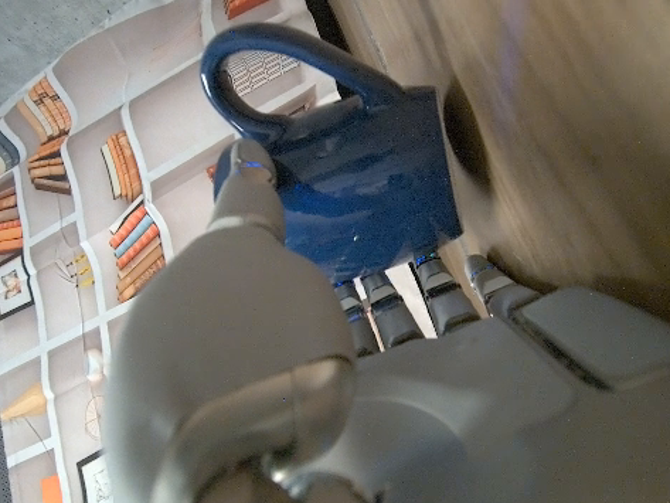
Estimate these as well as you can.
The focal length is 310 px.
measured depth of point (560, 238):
9.2cm
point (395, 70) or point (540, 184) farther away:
point (395, 70)
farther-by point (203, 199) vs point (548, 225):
47.6cm
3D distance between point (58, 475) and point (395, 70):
78.1cm
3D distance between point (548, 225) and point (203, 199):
56.6cm
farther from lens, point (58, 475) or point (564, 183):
point (58, 475)
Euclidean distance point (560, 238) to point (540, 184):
1.6cm
